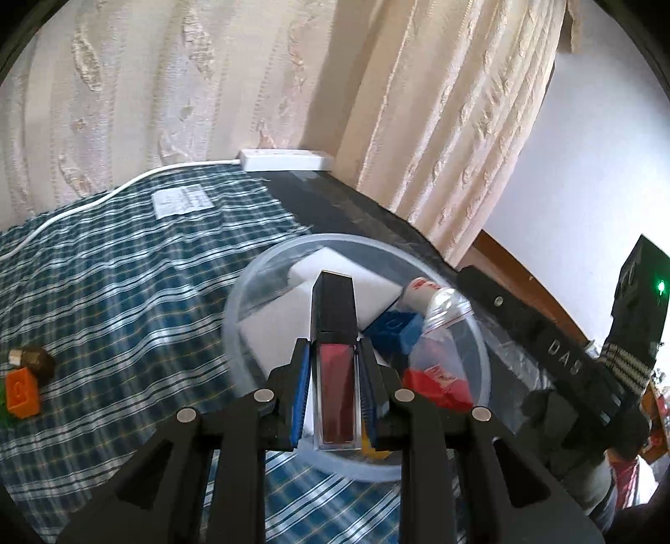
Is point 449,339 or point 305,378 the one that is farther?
point 449,339

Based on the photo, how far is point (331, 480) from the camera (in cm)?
13.0

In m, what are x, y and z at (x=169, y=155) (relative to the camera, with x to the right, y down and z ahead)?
(-0.251, -0.193, 0.310)

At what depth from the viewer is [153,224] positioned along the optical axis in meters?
0.249

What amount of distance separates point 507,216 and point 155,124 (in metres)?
2.674

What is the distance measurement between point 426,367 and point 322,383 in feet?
0.372

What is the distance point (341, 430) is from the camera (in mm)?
94

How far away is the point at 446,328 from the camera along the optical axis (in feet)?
0.708

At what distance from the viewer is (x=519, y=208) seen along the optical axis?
189.2 centimetres

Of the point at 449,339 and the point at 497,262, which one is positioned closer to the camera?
the point at 449,339

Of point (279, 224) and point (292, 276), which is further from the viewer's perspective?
point (279, 224)

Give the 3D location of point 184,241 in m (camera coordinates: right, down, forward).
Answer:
(-0.157, -0.042, 0.243)

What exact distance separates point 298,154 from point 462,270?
396 mm

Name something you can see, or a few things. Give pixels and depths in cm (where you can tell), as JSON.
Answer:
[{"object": "clear round plastic bowl", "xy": [260, 276]}, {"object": "small zip bag", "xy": [444, 306], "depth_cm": 21.8}, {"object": "white block", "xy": [370, 287], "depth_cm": 20.9}, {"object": "lip gloss tube", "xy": [335, 368], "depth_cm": 10.8}, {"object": "orange brick", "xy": [23, 391]}, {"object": "blue brick", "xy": [396, 331], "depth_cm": 18.2}]

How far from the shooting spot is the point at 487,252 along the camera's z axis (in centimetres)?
225.9

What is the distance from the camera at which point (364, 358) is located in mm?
101

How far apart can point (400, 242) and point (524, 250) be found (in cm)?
245.1

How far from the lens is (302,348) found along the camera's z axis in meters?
0.110
